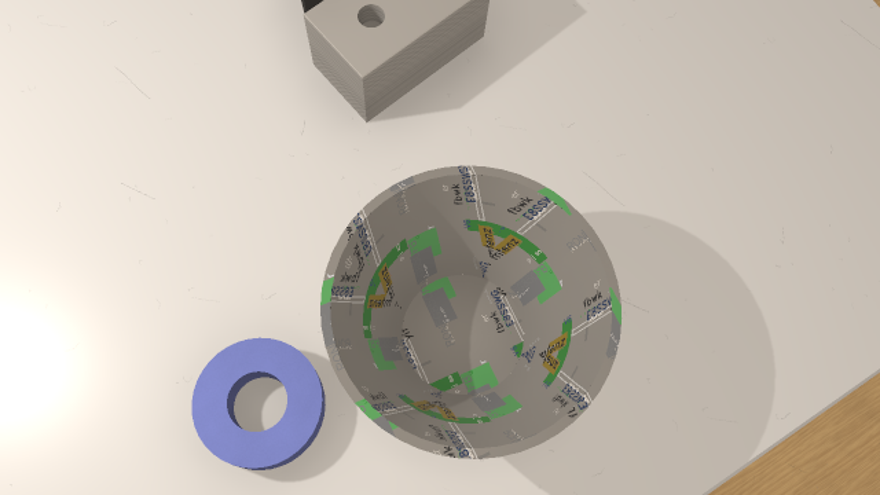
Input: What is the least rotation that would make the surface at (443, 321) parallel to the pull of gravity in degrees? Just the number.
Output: 90
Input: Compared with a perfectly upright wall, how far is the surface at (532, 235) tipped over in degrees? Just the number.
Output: 27
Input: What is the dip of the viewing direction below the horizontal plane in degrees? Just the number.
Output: 71
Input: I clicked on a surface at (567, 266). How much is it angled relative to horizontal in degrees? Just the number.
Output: 63
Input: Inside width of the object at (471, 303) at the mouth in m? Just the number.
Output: 0.14
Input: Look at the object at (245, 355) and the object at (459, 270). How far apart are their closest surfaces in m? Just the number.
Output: 0.03
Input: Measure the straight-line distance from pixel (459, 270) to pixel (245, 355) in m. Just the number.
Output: 0.13
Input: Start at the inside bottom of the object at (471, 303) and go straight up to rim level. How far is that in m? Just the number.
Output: 0.07
